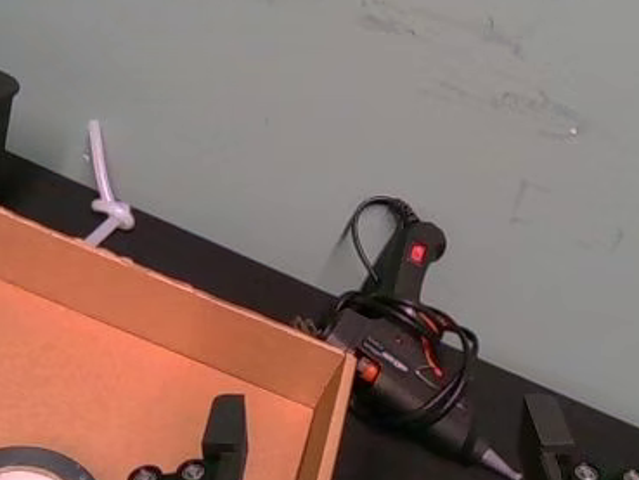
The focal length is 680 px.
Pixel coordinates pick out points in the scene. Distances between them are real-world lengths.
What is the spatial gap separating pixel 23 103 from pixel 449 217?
274mm

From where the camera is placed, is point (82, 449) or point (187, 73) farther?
point (187, 73)

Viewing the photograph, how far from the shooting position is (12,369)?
30.6cm

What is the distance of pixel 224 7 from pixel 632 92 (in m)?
0.224

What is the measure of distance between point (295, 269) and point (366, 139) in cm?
10.1

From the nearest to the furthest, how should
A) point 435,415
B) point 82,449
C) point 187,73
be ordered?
point 82,449 < point 435,415 < point 187,73

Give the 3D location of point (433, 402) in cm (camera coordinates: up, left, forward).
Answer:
(-7.9, -5.6, 33.3)

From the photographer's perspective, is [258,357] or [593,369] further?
[593,369]

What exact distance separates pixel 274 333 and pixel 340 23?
0.550 feet

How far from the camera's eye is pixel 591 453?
386 mm

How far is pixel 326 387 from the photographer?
1.107ft

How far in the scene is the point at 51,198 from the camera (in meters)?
0.417

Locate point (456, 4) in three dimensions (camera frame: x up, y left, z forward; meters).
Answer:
(0.122, -0.071, 0.344)

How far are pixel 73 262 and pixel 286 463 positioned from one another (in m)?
0.138

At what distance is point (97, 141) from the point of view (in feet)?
1.405

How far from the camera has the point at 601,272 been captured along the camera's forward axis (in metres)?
0.393

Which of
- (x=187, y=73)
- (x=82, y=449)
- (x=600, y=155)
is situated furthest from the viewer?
(x=187, y=73)

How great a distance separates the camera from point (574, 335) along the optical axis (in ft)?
1.365

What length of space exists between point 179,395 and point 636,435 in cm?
28.0

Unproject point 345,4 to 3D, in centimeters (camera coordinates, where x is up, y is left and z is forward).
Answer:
(12.6, -1.4, 35.8)

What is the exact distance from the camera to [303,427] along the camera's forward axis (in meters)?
0.334

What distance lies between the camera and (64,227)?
0.398m

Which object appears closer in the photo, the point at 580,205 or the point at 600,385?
the point at 580,205
